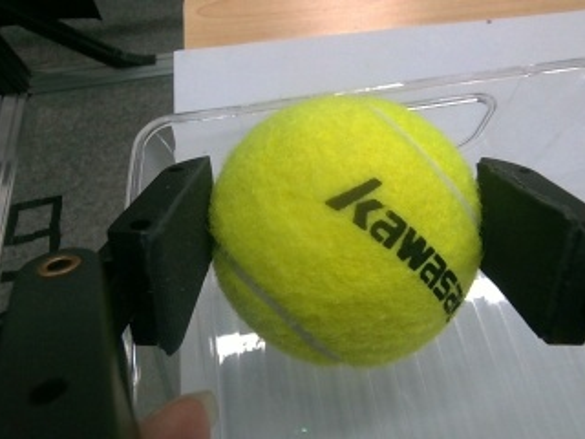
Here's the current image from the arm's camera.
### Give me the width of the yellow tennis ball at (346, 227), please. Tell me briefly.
0.053 meters, roughly.

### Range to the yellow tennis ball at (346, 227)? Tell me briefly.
Roughly 0.066 meters.

